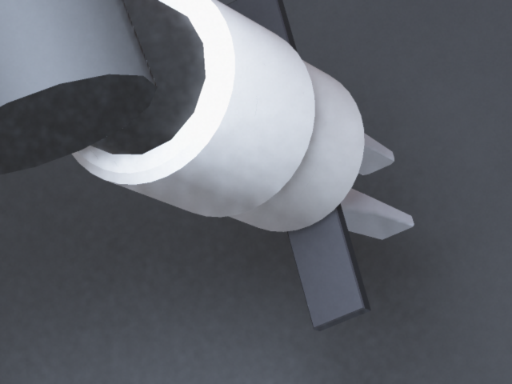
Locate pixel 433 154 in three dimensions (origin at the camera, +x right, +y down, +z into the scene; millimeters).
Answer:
(85, -18, 892)

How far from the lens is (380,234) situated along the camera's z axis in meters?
0.734

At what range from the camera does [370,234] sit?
73.1 cm

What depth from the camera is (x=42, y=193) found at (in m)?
0.886

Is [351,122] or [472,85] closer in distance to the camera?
[351,122]

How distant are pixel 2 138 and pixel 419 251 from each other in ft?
1.303

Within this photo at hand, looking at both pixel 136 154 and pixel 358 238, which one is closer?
pixel 136 154

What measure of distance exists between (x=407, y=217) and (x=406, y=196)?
0.503 ft

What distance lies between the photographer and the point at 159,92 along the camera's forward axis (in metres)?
0.557

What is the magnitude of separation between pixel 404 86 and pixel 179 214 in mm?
125

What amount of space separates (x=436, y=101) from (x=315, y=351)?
0.136 meters

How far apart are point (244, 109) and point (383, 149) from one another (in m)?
0.168

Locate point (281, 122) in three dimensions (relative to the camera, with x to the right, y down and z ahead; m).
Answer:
(0.008, -0.022, 0.602)

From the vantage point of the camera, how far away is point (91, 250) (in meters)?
0.879

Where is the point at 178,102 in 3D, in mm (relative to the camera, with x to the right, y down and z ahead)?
(-23, -27, 567)

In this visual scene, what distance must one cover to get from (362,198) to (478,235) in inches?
7.78

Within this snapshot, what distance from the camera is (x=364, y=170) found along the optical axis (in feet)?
2.454

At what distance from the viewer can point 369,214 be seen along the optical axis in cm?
70.0

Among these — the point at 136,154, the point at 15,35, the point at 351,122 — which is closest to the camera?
the point at 15,35

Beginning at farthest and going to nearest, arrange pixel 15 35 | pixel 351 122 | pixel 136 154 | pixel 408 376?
1. pixel 408 376
2. pixel 351 122
3. pixel 136 154
4. pixel 15 35

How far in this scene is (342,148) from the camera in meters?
0.646

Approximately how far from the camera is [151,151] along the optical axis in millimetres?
580
